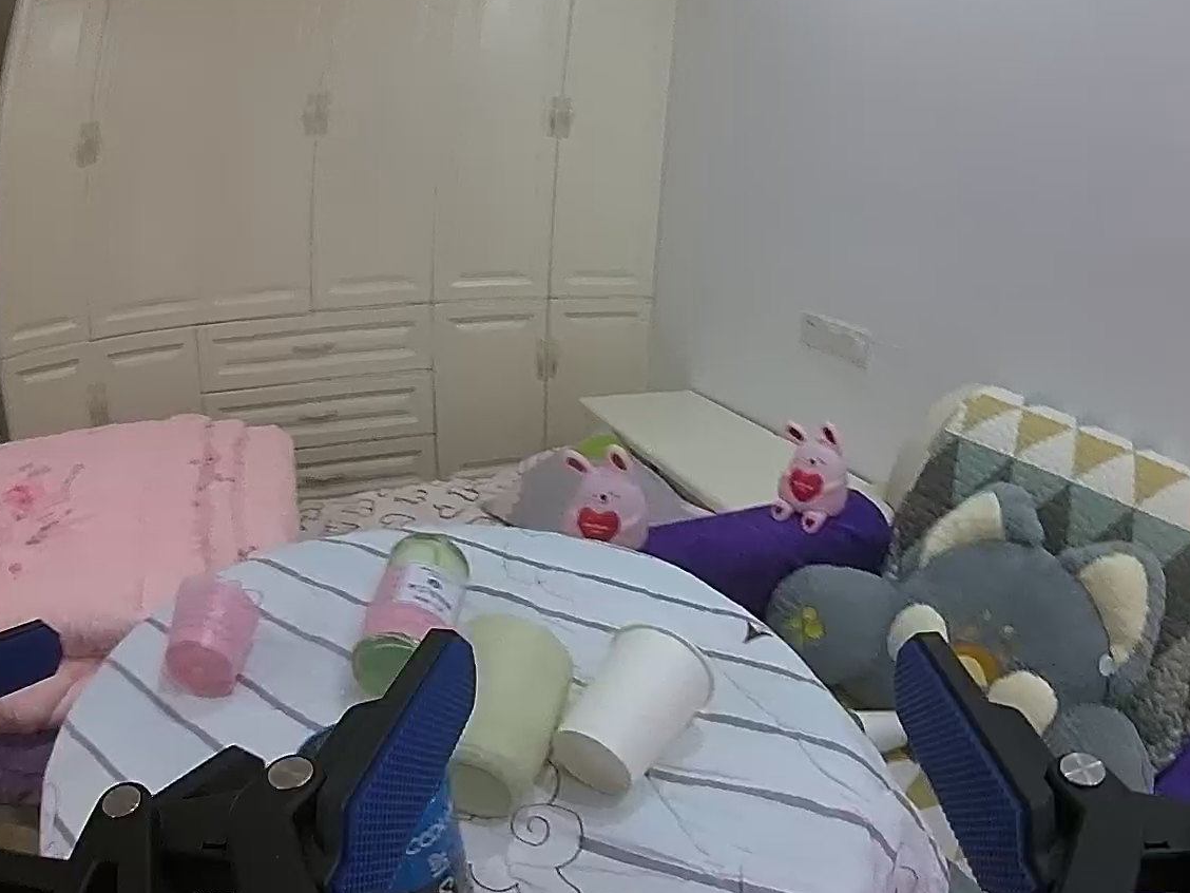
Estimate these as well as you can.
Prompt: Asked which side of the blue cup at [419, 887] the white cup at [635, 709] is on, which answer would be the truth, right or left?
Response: right

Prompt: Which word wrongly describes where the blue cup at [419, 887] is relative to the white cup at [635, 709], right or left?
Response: right

